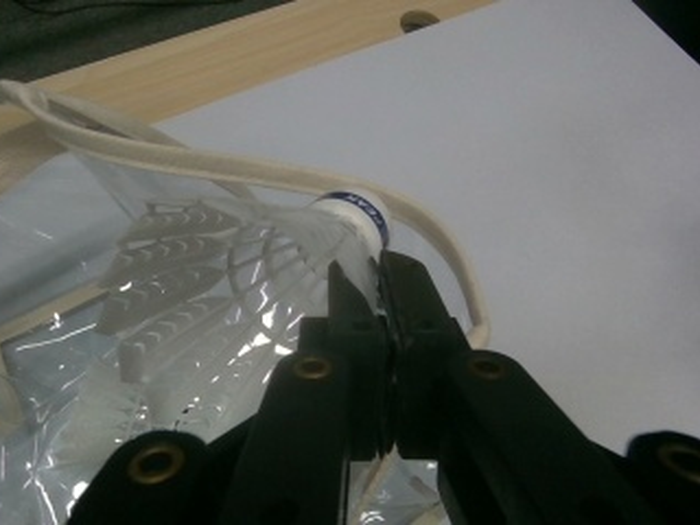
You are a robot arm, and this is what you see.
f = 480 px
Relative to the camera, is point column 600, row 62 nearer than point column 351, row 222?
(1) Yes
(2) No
(2) No
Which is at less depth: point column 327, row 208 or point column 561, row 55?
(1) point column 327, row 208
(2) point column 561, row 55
(1) point column 327, row 208
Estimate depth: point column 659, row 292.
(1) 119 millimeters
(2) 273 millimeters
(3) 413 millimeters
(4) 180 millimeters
(3) 413 millimeters
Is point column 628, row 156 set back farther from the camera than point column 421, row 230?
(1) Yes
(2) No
(1) Yes
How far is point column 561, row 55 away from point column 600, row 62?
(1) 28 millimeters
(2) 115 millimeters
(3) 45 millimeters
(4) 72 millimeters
(3) 45 millimeters
